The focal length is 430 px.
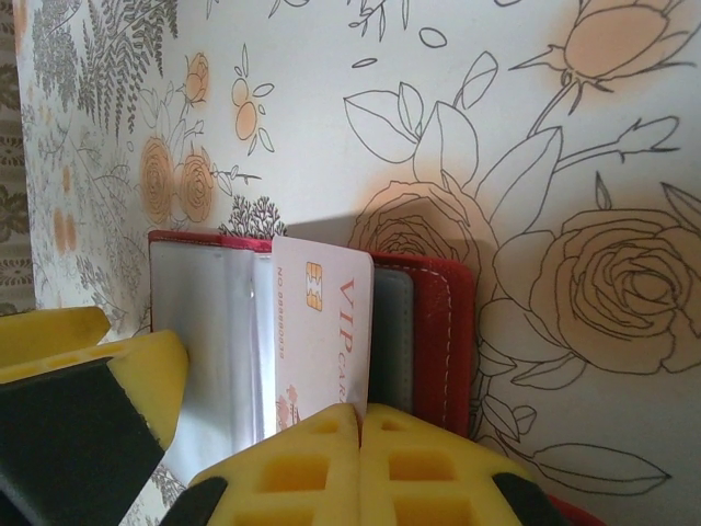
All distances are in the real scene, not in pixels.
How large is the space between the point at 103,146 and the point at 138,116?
6.0 centimetres

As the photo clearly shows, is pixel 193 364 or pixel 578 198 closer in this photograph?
pixel 578 198

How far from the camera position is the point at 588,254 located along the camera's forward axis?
68 millimetres

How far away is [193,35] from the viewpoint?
0.513 ft

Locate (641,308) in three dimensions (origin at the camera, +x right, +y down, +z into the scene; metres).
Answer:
(0.043, 0.007, 0.064)

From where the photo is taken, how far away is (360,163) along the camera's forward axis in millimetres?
102

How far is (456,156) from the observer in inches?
3.31

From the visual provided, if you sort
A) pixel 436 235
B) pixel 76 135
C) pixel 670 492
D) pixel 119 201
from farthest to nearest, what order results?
pixel 76 135, pixel 119 201, pixel 436 235, pixel 670 492

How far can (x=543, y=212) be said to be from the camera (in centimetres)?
7.3

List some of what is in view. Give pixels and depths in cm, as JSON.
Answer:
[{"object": "pale VIP card", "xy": [322, 329], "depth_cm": 9.7}, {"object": "unfolded red card holder", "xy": [443, 329], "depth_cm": 8.5}]

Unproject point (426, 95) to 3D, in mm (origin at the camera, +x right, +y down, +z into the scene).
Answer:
(15, -34, 88)

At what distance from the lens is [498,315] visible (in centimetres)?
8.1

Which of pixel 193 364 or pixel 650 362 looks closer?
pixel 650 362

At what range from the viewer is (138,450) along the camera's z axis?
0.421 feet

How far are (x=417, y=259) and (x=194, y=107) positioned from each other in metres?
0.118

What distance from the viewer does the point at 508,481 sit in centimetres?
6.1

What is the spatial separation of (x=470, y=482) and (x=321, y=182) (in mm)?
78

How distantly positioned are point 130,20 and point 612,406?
23.9 centimetres
